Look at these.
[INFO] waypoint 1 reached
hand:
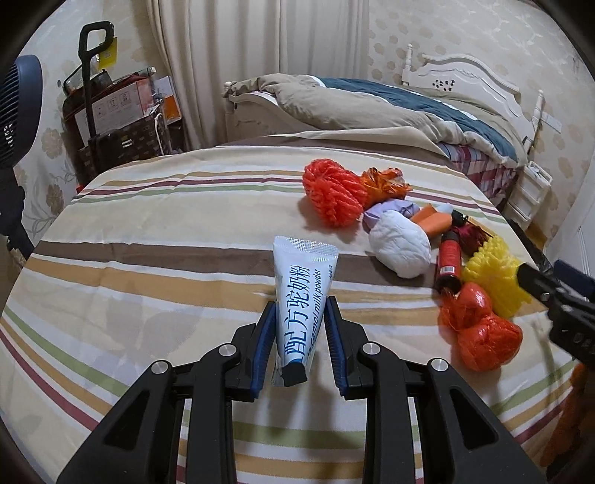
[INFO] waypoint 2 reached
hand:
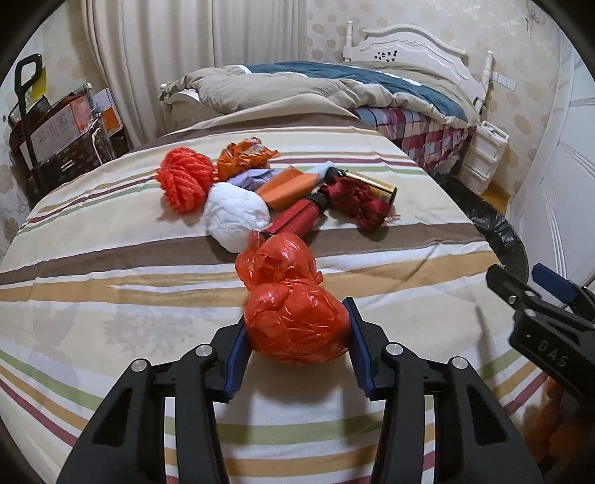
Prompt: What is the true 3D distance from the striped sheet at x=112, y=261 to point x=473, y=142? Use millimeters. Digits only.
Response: 2031

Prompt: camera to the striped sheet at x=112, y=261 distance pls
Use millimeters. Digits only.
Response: 155

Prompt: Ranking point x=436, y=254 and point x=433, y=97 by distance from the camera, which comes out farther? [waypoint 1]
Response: point x=433, y=97

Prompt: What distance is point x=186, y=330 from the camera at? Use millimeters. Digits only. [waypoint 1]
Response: 139

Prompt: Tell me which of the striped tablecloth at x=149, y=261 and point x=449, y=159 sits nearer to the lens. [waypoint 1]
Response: striped tablecloth at x=149, y=261

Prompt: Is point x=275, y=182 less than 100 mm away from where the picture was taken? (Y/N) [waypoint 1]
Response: N

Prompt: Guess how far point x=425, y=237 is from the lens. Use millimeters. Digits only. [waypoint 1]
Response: 168

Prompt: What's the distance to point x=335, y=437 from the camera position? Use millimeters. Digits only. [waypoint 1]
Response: 96

